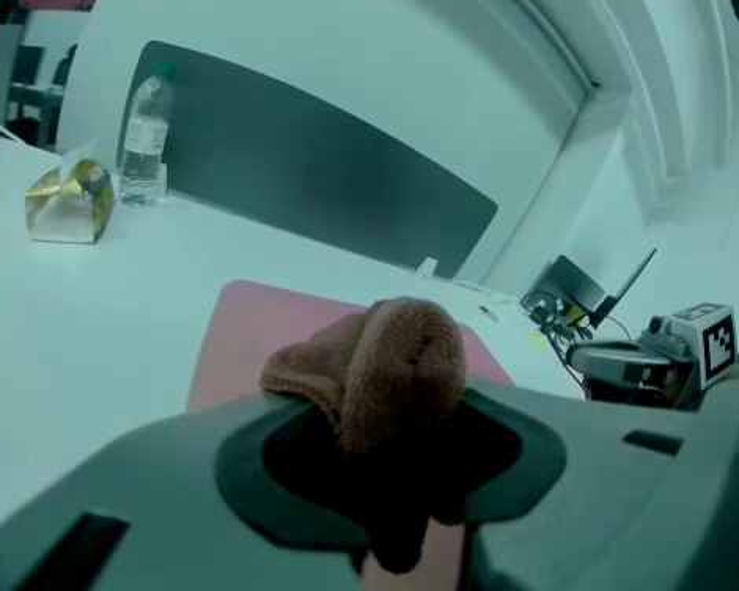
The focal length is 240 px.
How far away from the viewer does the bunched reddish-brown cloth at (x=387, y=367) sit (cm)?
Somewhere near 7.6 cm.
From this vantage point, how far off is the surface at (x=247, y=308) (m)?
I'd say 0.257 m.
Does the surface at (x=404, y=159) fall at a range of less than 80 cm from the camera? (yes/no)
yes
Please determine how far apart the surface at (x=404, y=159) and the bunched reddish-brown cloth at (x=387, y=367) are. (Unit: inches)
I get 16.9 in.
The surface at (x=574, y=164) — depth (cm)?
Looks like 67.0 cm.
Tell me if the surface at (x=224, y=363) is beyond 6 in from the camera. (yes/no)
yes
